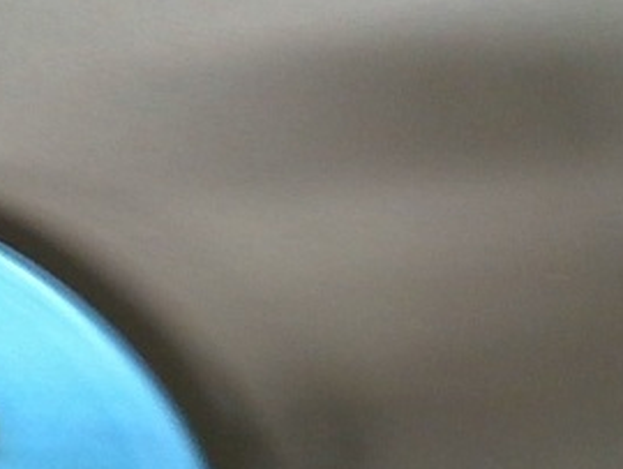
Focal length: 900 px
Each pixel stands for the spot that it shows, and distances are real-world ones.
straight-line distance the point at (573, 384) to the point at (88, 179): 12 cm
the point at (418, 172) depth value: 20 cm
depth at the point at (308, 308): 21 cm
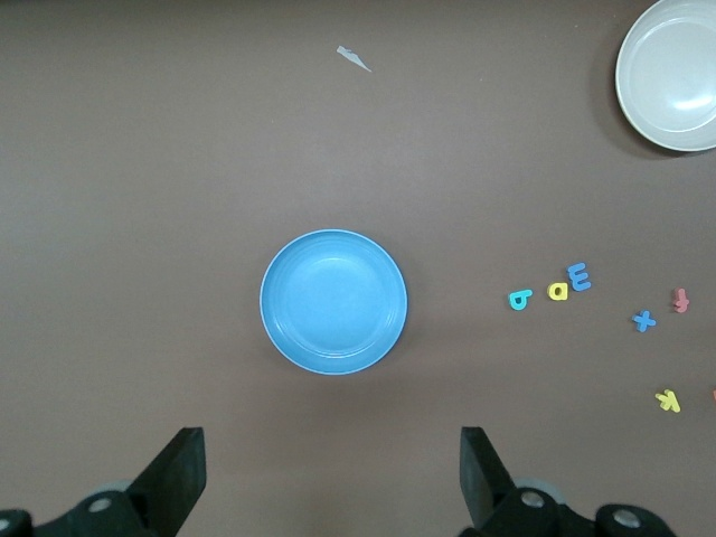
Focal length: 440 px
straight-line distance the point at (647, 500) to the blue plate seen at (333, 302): 53 cm
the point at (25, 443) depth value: 64 cm
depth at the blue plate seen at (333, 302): 60 cm
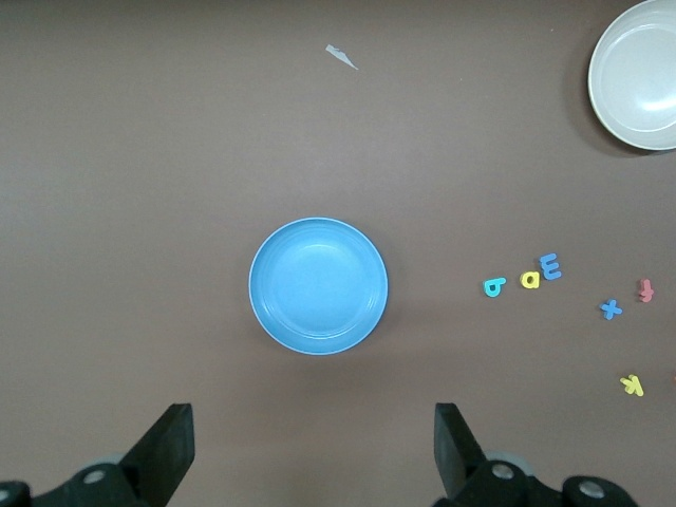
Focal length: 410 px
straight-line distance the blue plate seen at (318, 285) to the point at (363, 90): 29 cm
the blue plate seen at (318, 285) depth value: 60 cm
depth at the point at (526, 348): 60 cm
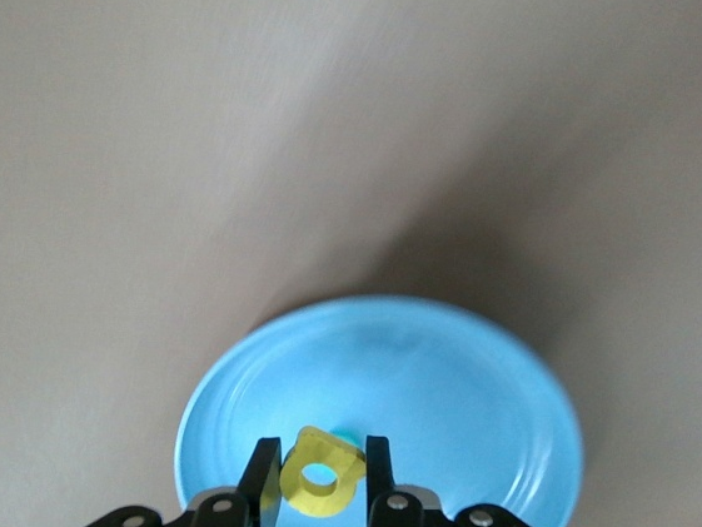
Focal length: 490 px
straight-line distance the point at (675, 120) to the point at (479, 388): 14 cm
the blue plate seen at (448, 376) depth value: 23 cm
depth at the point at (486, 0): 19 cm
